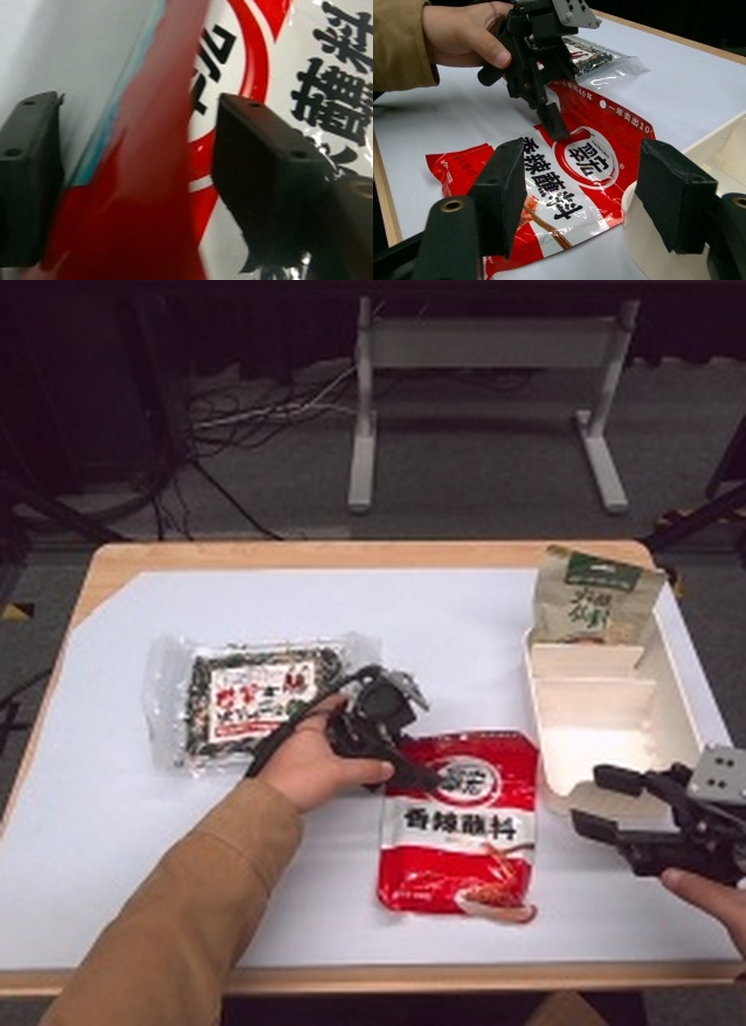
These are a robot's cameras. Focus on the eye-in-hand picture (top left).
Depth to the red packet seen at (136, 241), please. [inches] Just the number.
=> 3.1
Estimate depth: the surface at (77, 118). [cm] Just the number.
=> 10.8
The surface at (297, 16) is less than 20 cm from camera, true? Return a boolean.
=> True
